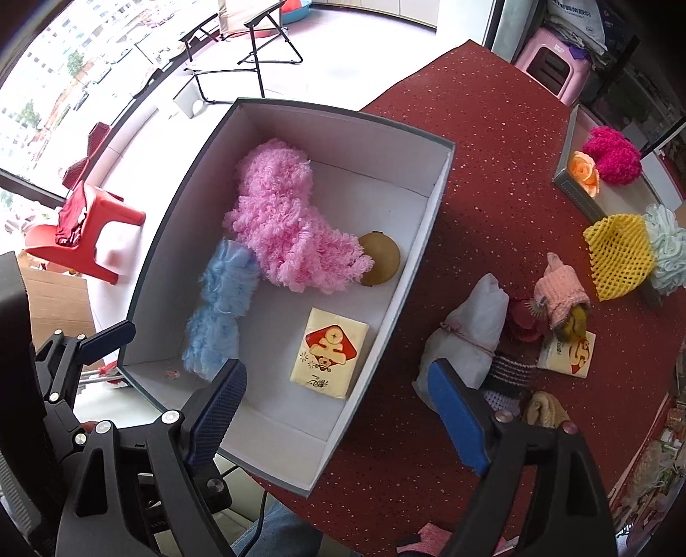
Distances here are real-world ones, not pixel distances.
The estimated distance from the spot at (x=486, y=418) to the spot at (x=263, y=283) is 23.6 cm.
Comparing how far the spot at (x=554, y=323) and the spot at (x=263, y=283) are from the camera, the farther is the spot at (x=263, y=283).
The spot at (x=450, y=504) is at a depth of 21.0 cm.
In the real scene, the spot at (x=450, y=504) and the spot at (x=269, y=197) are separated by 37.3 cm, point to point.
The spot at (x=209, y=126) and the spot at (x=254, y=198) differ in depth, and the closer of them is the spot at (x=254, y=198).
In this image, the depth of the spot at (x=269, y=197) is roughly 19.8 cm.
